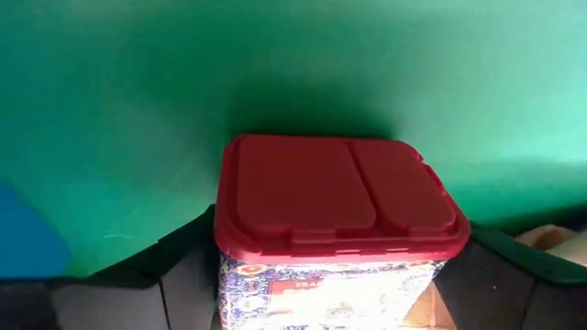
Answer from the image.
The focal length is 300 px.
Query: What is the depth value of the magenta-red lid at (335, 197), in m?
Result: 0.08
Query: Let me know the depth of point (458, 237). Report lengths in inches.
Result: 3
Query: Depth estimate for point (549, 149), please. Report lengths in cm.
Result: 12
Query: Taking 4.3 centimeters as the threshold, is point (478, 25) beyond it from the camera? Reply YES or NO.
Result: YES
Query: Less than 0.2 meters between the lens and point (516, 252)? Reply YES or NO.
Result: YES
